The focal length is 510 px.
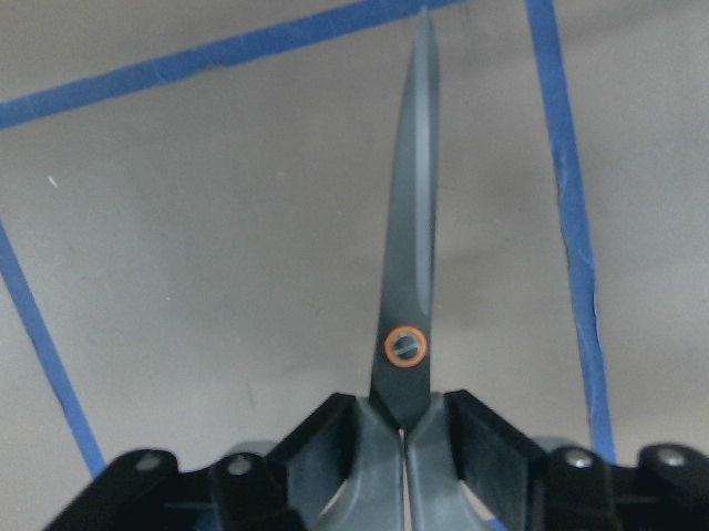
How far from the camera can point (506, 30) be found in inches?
7.95

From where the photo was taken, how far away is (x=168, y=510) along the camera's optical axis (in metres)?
0.093

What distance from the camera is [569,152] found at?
0.693ft

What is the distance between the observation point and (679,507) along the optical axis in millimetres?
90

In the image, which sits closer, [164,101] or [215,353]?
[164,101]

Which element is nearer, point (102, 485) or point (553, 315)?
point (102, 485)

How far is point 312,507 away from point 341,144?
0.482ft

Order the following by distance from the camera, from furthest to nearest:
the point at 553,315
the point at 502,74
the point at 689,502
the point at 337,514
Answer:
the point at 553,315, the point at 502,74, the point at 337,514, the point at 689,502

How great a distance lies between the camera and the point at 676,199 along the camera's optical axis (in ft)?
0.703

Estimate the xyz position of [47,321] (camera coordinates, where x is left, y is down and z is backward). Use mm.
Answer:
(145, 27, -238)

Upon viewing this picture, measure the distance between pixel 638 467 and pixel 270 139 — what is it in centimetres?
17.4

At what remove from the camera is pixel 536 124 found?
0.687 feet

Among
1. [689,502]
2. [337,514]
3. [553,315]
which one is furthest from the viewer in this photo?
[553,315]

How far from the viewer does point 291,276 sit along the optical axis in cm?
22.8

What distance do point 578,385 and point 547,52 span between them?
14.5 cm

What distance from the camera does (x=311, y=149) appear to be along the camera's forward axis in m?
0.216

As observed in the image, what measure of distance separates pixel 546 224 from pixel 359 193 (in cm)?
8.1

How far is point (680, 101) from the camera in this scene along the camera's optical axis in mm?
206

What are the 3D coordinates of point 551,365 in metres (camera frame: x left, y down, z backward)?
(-0.087, 0.046, -0.232)

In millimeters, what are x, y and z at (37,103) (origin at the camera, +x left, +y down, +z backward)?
(137, -68, -217)

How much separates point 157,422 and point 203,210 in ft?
0.348

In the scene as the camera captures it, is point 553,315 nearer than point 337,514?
No

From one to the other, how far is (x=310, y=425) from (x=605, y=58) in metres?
0.183
